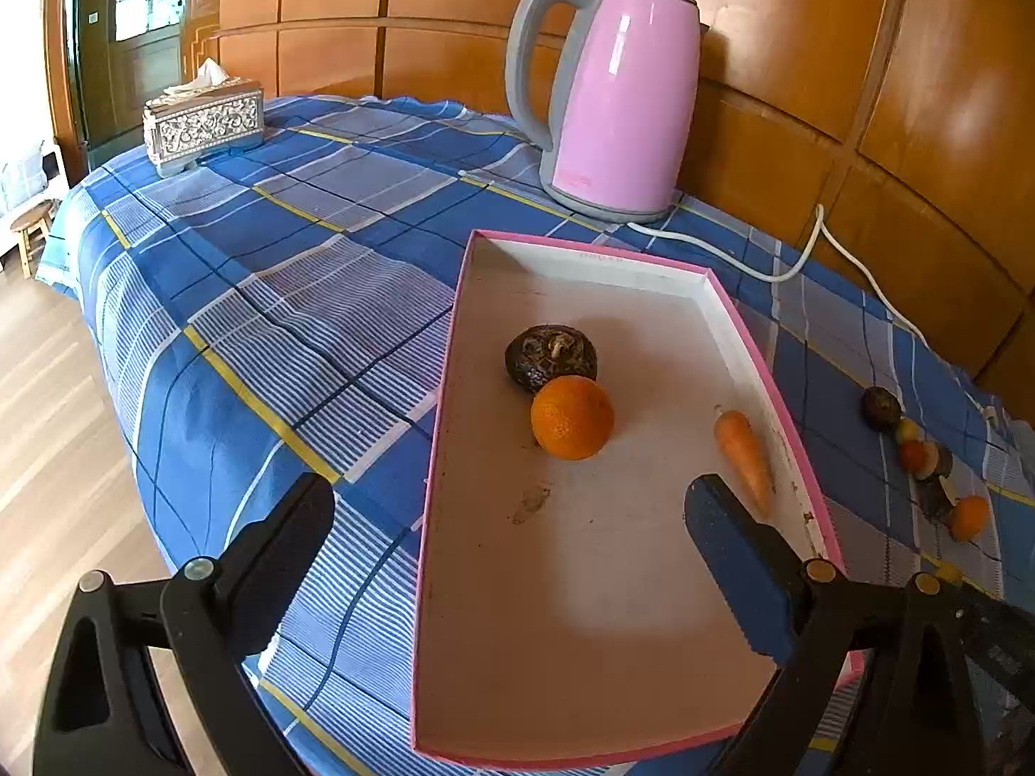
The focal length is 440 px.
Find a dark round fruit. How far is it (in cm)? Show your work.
Location: (549, 352)
Edge pixels: (506, 367), (592, 346)
Size in pixels = √((592 - 506)² + (367 - 346)²) = 89 px
Actual size ≈ 4.7 cm
Depth = focal length · actual size / size in pixels = 440 · 4.7 / 89 = 23.2 cm
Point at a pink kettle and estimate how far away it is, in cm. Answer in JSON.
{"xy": [612, 139], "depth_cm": 35.4}
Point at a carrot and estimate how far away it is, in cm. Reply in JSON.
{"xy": [734, 436], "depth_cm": 20.9}
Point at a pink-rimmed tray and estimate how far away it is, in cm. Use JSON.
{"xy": [576, 631], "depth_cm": 14.3}
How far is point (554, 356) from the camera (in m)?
0.220
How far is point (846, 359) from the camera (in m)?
0.318
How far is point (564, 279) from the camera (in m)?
0.313
